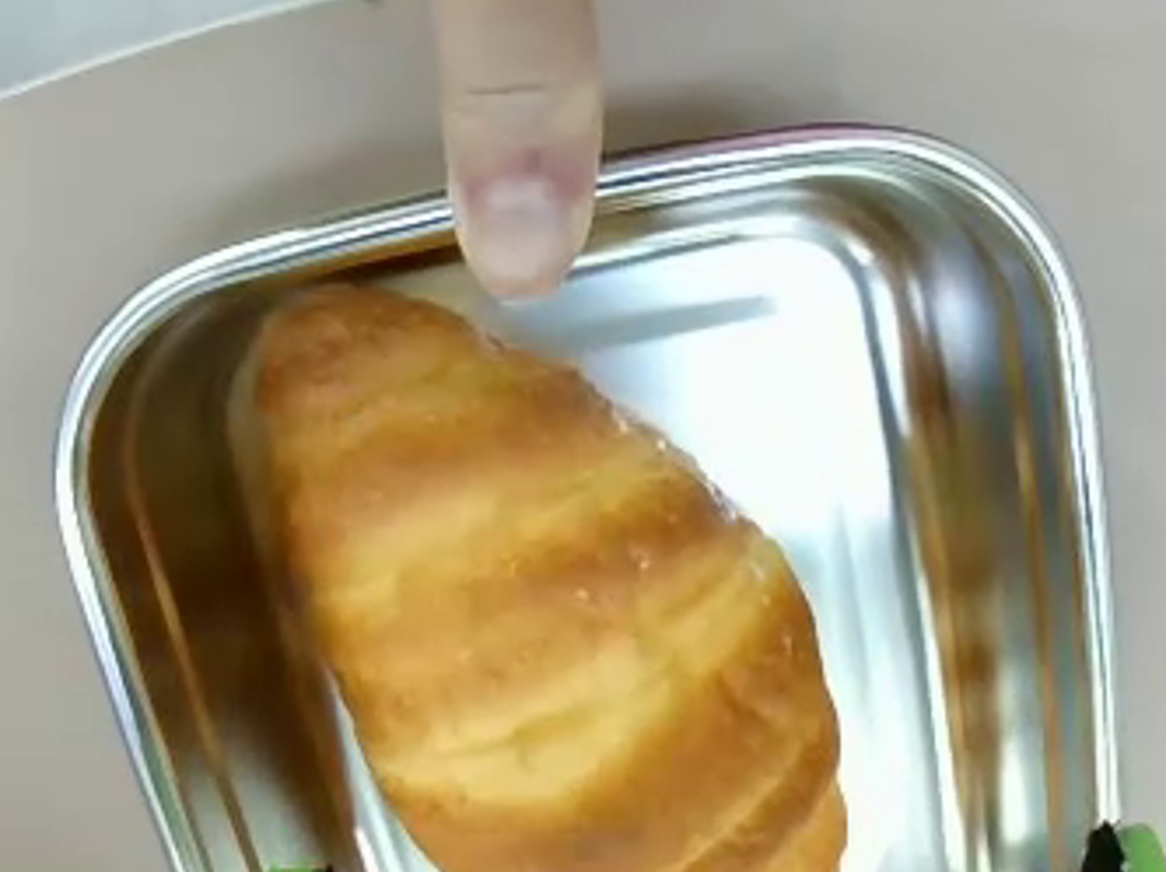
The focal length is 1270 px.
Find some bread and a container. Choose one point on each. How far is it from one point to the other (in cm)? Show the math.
Bread: pixel (544, 667), depth: about 16.5 cm
Container: pixel (1038, 390), depth: about 15.6 cm
Difference in the image plane: about 7.3 cm
Depth difference = 16.5 - 15.6 = 0.9 cm
Total distance = sqrt(difference in the image plane^2 + depth difference^2) = sqrt(7.3^2 + 0.9^2) = 7.4 cm
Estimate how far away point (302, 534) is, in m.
0.172
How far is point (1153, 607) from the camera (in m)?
0.216
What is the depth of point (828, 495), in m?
0.204
